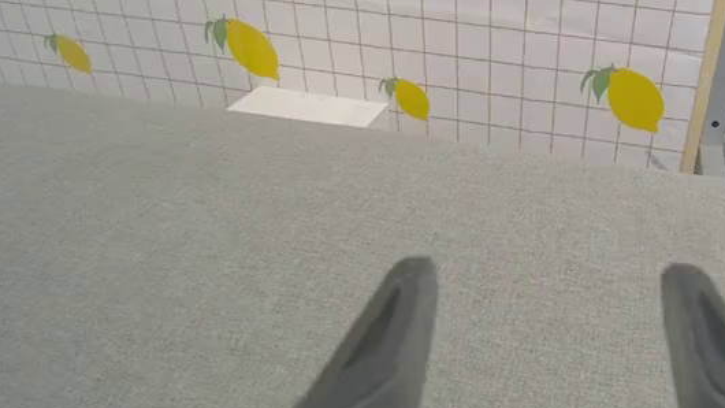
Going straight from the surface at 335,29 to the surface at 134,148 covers 20.5 in.
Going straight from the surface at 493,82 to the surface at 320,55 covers 9.5 in.
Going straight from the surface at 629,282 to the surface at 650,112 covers 21.8 in.
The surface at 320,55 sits 37.7 in from the camera.
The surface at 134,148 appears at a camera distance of 18.0 in.
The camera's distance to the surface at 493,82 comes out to 34.3 in.
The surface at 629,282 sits 12.4 in from the camera.
